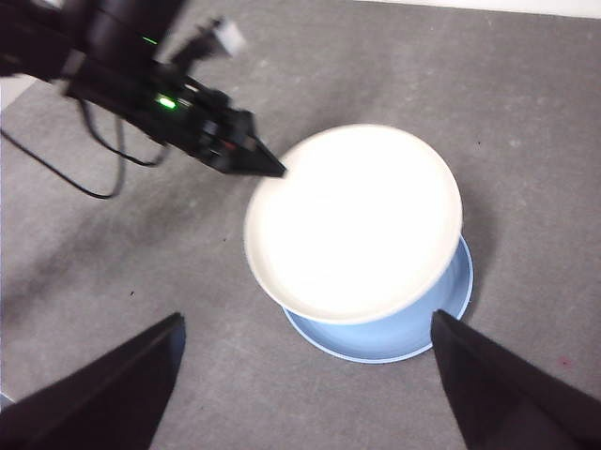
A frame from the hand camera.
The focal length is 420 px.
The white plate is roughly 194mm across.
